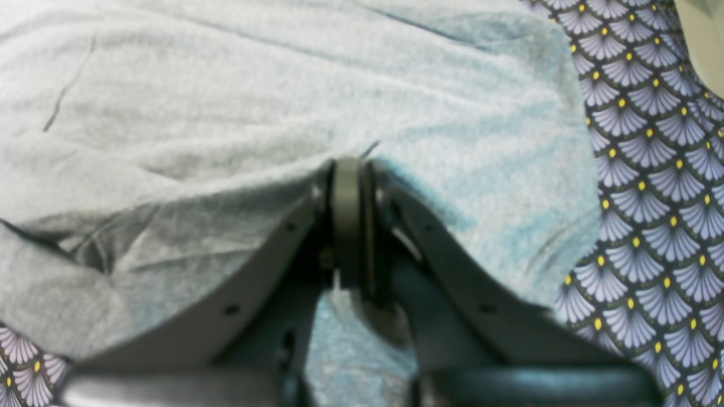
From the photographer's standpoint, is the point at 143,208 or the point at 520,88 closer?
the point at 143,208

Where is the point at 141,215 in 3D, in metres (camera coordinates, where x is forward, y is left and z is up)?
(0.167, 0.120, -0.006)

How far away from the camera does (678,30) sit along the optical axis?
0.802 feet

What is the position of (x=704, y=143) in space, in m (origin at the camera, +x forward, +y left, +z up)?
(0.217, -0.244, 0.043)

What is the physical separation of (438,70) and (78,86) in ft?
0.826

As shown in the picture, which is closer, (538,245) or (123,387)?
(123,387)

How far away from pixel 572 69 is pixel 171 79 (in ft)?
0.949

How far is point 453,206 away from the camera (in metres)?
0.199

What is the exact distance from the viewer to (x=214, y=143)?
20.4cm

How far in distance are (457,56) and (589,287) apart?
0.181 m

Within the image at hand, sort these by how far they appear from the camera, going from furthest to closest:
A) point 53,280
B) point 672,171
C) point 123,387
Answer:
point 672,171 → point 53,280 → point 123,387

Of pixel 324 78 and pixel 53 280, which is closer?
pixel 53 280

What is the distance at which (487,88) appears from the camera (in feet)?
0.731

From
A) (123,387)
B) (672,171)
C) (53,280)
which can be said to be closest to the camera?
(123,387)

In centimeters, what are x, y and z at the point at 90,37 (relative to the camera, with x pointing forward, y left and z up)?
(22.1, 19.7, 12.0)

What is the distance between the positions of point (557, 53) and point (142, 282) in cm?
31.2

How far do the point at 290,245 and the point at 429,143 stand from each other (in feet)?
0.511

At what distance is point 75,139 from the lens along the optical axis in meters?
0.200

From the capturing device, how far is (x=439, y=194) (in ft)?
0.654

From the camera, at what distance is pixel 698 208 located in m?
0.204

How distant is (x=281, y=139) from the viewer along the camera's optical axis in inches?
8.16

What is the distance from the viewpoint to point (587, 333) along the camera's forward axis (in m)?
0.184

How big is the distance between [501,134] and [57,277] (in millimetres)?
279
